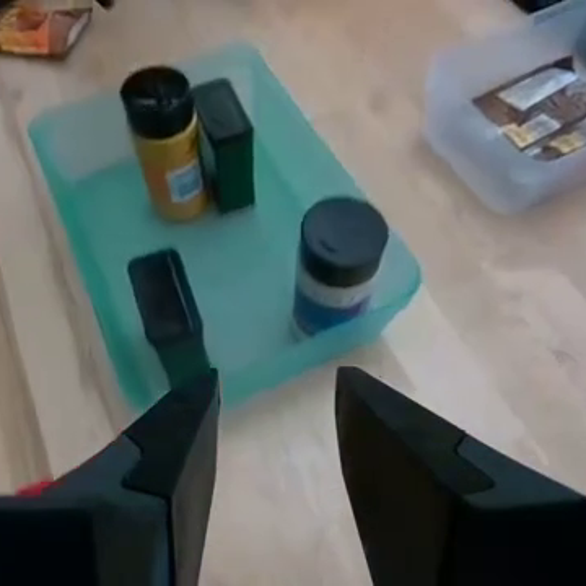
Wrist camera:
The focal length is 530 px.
fingertip offset to the black-lidded yellow jar at (163, 147) (centimeters) ... 5.2 left, then 2.5 up, then 26.2 forward
